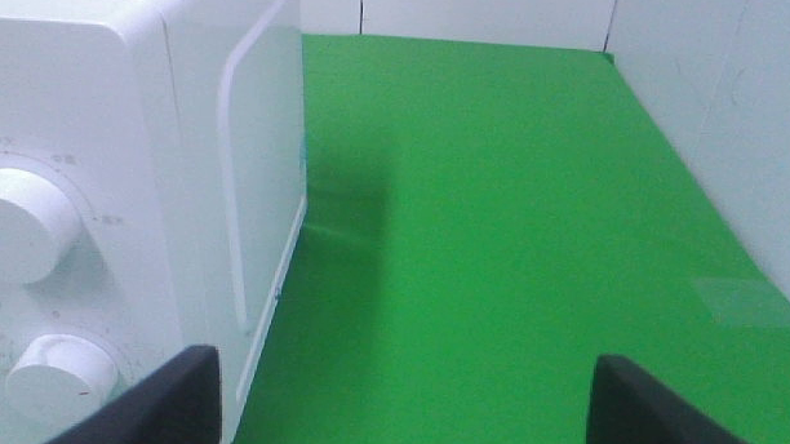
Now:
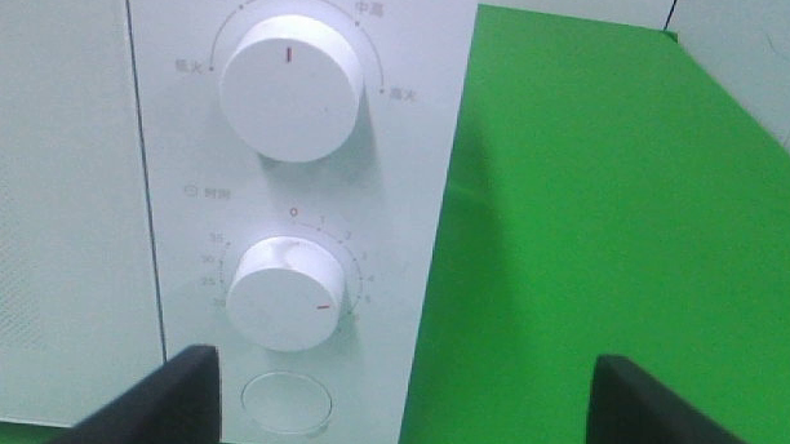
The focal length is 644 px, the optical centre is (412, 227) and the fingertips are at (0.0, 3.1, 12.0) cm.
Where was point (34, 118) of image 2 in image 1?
out of view
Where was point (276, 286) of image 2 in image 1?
[41, 378]
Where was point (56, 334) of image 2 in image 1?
out of view
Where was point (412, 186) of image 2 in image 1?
[145, 289]
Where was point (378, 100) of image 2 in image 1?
[94, 226]
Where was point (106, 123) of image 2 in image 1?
out of view
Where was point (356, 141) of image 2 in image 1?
[88, 258]
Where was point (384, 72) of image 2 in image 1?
[92, 205]
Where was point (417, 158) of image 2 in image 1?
[142, 267]
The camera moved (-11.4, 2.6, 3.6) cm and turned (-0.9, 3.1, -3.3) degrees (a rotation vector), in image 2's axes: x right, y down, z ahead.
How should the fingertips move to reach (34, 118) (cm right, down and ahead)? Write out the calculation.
Same point in image 1: out of view, so can't triangulate
Depth ~ 19.3 cm
Right of the camera = (x - centre x) * depth / focal length = (34 - 412) * 19.3 / 644 = -11.3 cm
Down from the camera = (y - centre y) * depth / focal length = (118 - 227) * 19.3 / 644 = -3.3 cm
From the fingertips = (right, down, depth) - fingertips = (-11.3, -3.3, 19.3) - (0.0, 3.1, 12.0) = (-11.3, -6.4, 7.3) cm
Would the fingertips close on that exact spot? no
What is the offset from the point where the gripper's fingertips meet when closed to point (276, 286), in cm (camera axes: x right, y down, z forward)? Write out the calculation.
Same point in image 1: (41, 378)
Lens distortion: small
Corrected for the turn = (41, 378) rotated by (0.9, -3.1, 3.3) degrees = (-14, 349)
Disparity in x = -14 - 276 = -290 px
Pixels from centre = -14 - 412 = -426 px
Depth = (focal length * move right - pixels from centre * move ahead) / disparity = (644 * (-11.4) - (-426) * 3.6) / (-290) = (-7341.6 - (-1533.6)) / (-290) = -5808 / (-290) = 20.0 cm
Right of the camera = (x - centre x) * depth / focal length = (276 - 412) * 20.0 / 644 = -4.2 cm
Down from the camera = (y - centre y) * depth / focal length = (286 - 227) * 20.0 / 644 = 1.8 cm
From the fingertips = (right, down, depth) - fingertips = (-4.2, 1.8, 20.0) - (0.0, 3.1, 12.0) = (-4.2, -1.3, 8.0) cm
Would the fingertips close on that exact spot? no
